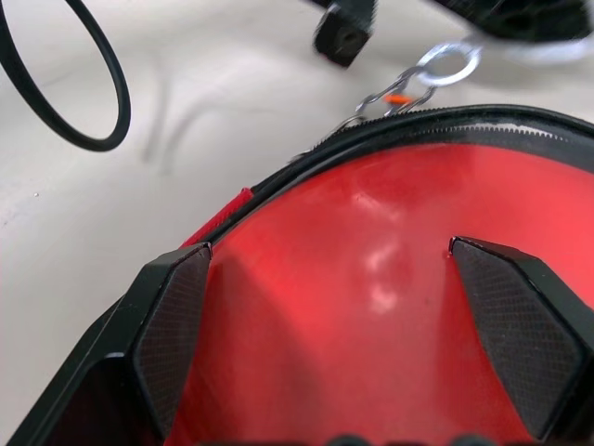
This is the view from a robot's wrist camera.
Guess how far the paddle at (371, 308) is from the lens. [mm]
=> 99 mm, roughly.
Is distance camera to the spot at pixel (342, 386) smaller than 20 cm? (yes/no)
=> Yes
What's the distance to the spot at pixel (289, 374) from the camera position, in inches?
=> The camera is 3.5 in from the spot at pixel (289, 374).
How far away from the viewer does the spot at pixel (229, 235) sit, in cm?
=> 10.9 cm or so.
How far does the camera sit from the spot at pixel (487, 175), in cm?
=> Depth: 11.6 cm.
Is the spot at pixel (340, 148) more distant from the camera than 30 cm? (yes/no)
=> No
